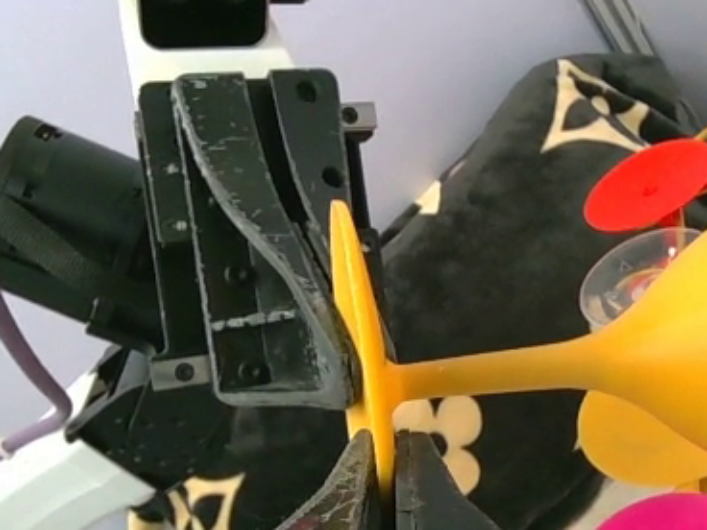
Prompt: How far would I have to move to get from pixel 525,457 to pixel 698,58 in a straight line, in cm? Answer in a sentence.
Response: The distance of pixel 525,457 from pixel 698,58 is about 45.4 centimetres.

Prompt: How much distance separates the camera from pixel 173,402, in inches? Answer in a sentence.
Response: The z-distance from the camera to pixel 173,402 is 13.1 inches.

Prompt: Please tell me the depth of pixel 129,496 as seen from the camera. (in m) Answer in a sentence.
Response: The camera is separated from pixel 129,496 by 0.376 metres.

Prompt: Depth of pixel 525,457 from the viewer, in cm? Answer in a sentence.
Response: The distance between the lens and pixel 525,457 is 65.4 centimetres.

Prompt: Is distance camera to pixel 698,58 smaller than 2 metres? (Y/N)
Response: Y

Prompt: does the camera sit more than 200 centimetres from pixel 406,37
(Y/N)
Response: N

